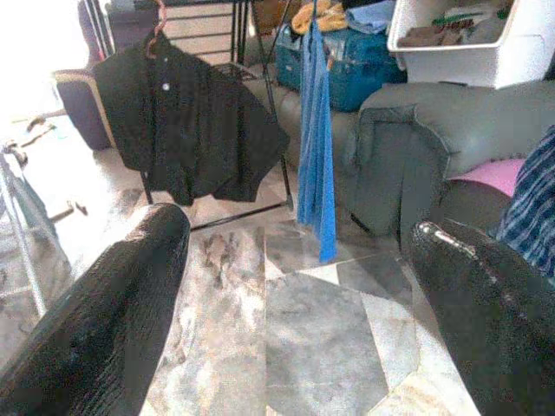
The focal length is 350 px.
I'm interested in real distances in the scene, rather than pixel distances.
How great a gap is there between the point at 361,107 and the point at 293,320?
26.34 inches

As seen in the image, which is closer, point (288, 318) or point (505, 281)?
point (505, 281)

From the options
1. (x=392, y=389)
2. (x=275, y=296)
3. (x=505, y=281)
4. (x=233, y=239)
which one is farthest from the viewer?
(x=233, y=239)

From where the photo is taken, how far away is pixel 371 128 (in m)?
1.07

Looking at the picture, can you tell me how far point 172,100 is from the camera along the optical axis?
2.497 feet

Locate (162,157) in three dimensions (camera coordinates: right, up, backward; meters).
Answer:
(-0.271, 0.115, -0.814)

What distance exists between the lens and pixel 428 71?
1056mm

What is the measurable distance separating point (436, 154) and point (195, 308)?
0.80 m

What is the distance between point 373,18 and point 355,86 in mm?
229

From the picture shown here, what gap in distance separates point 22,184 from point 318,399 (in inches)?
49.75

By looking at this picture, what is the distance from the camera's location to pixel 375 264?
1170 millimetres

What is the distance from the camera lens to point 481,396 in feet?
0.24

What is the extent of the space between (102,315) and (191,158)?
2.573 ft

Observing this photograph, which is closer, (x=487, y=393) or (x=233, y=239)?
(x=487, y=393)

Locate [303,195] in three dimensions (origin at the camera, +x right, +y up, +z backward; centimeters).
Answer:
(7.1, 3.3, -101.4)

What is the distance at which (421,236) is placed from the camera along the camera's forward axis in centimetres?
9.8

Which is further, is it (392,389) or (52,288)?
(52,288)

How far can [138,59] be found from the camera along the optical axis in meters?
0.75

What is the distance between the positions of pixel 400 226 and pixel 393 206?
6.6 cm

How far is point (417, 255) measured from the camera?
100 millimetres

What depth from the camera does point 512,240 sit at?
35.4cm

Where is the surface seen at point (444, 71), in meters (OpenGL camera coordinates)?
(0.483, 0.396, -1.020)

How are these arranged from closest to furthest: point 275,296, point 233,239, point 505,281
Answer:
point 505,281 → point 275,296 → point 233,239
